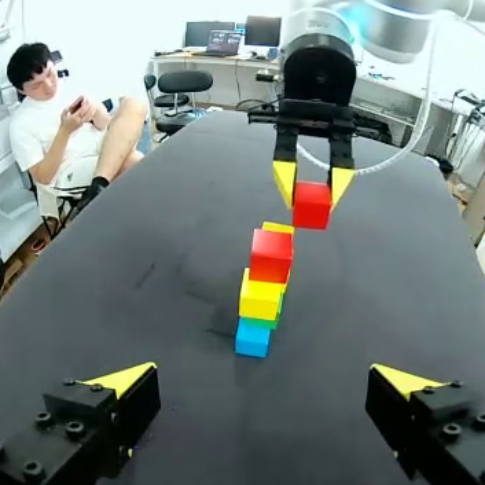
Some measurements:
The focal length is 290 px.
**is the red cube @ (x=271, y=246) thinner than 5.7cm across
[A] Yes
[B] No**
A

**Pick the nearer of the blue cube @ (x=253, y=338) and the red cube @ (x=271, y=246).
[A] the blue cube
[B] the red cube**
B

